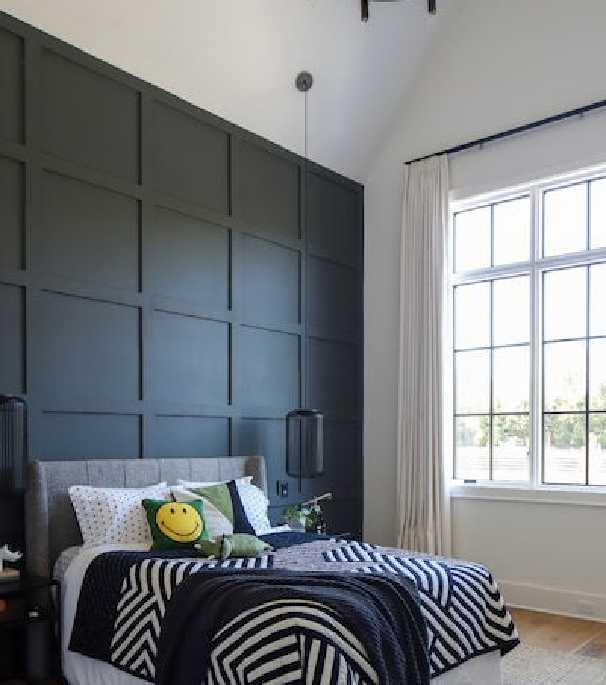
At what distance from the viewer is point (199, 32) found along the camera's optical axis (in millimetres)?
4362

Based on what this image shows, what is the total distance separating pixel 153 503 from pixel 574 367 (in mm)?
2874

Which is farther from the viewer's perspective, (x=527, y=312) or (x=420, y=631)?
(x=527, y=312)

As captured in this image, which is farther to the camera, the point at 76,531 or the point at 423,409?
the point at 423,409

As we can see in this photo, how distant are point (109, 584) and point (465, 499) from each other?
2814 mm

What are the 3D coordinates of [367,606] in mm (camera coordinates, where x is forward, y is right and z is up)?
(2533, 231, -940)

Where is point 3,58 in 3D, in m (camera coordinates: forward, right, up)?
(3.71, -1.49, 1.42)

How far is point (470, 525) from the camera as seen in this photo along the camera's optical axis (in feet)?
16.6

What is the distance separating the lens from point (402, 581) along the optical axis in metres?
2.79

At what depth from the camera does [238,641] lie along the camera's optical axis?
7.93 ft

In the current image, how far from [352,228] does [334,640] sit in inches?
158

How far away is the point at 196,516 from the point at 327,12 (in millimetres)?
3309

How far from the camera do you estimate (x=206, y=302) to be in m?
4.62

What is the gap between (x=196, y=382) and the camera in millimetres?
4534

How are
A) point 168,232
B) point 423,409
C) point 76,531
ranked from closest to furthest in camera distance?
1. point 76,531
2. point 168,232
3. point 423,409

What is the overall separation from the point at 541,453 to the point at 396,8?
3.26m

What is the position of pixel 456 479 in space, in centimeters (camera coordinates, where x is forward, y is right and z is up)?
(525, 114, -102)

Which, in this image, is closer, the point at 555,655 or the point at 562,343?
the point at 555,655

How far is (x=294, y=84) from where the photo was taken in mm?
4955

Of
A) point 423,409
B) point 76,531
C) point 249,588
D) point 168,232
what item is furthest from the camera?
point 423,409

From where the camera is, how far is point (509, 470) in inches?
196

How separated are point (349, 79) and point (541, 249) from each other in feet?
6.03

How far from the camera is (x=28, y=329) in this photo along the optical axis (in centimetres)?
372
